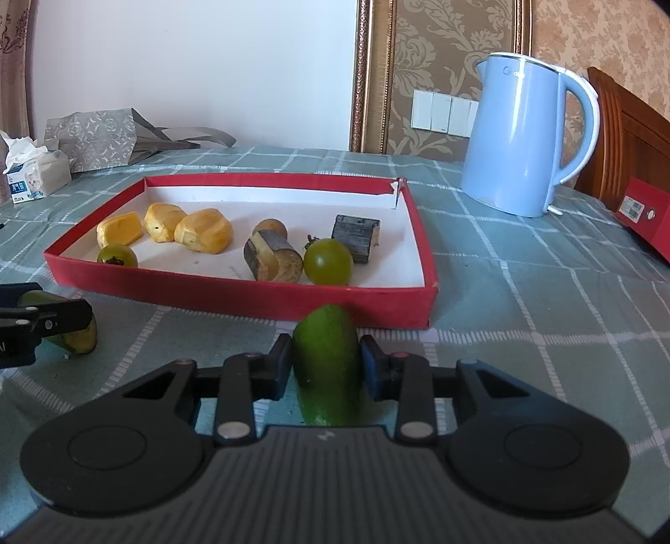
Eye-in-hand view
<question>If I drew a straight line from the surface at (88, 186) to the surface at (217, 49), how long would it be? No need to be exact.</question>
<answer>50 cm</answer>
<question>From where the camera sits, does the surface at (190, 65) lie nearer than the surface at (331, 168)?</question>
<answer>no</answer>
<question>Where along the depth axis is the surface at (230, 26), counting from the camera? No need to be exact.</question>
<answer>61 cm</answer>
